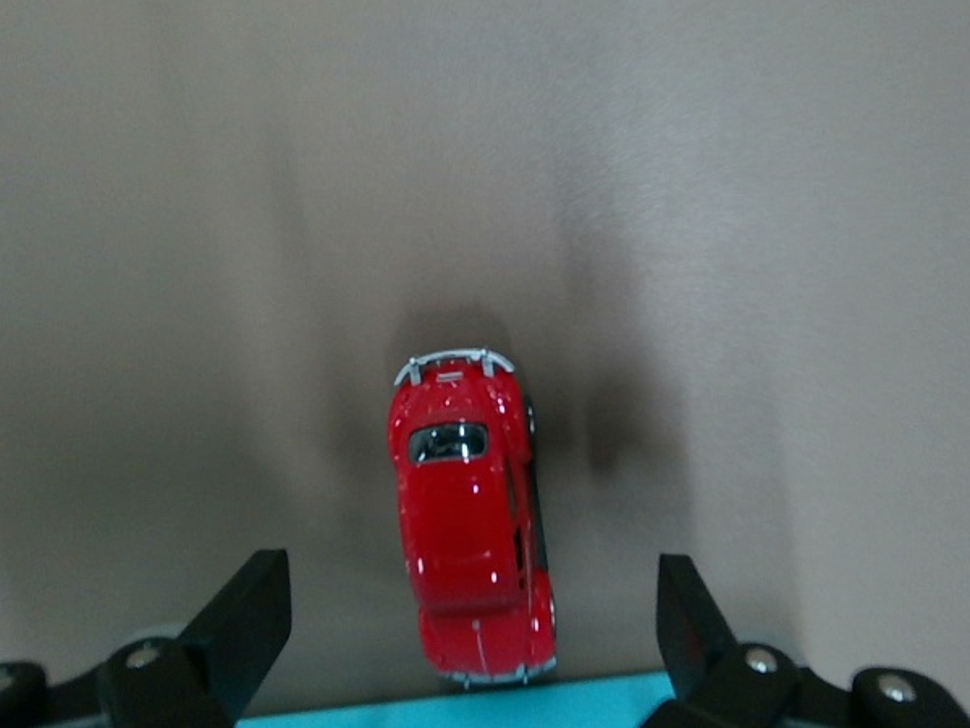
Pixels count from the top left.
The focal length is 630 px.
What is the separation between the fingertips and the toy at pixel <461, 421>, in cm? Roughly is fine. 4cm.
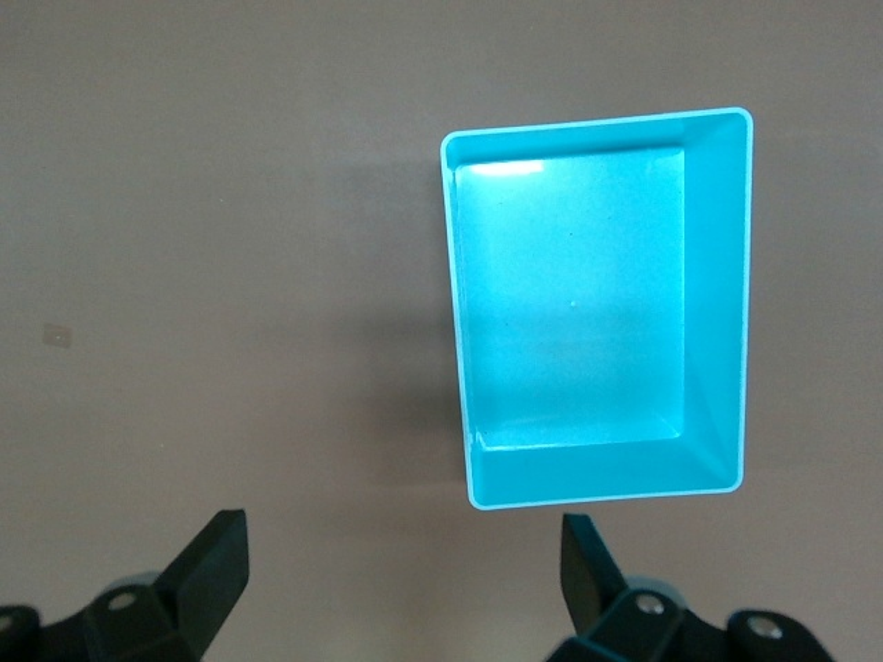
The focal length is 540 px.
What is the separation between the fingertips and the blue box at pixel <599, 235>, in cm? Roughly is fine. 42cm.
